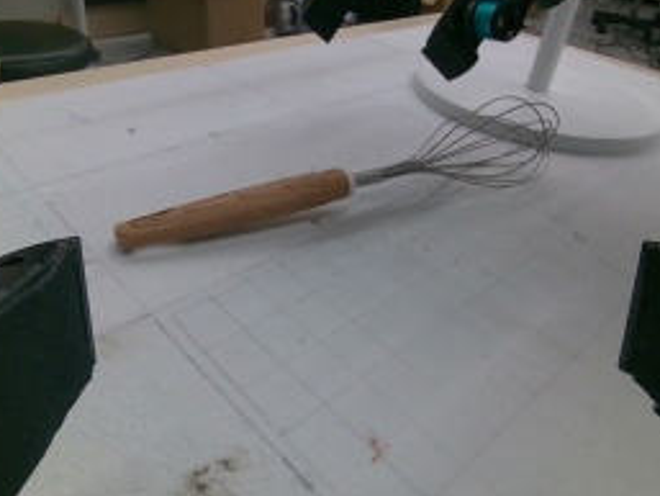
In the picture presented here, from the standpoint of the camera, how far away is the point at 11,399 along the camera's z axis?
6.6 cm

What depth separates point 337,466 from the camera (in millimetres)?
183

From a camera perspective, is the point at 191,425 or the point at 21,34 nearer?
the point at 191,425

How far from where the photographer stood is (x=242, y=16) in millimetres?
2291

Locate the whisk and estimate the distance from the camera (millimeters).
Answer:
(322,194), 288 millimeters

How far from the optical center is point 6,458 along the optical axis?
6.4cm

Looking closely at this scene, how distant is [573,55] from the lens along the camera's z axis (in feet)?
2.11

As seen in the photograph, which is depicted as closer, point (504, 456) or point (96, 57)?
point (504, 456)

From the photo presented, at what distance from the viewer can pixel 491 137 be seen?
0.42 metres

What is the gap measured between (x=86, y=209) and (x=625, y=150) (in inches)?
14.75

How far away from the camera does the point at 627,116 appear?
45.7 centimetres

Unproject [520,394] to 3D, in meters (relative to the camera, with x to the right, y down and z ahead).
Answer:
(0.072, 0.056, 0.218)

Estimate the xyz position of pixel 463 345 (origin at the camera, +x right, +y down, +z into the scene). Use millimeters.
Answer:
(55, 40, 236)

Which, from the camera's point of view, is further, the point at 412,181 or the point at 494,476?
the point at 412,181

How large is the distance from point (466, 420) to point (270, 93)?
32.4 centimetres

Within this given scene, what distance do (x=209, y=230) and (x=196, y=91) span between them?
0.21 metres

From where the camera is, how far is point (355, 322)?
0.788 feet

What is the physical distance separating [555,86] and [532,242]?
261mm
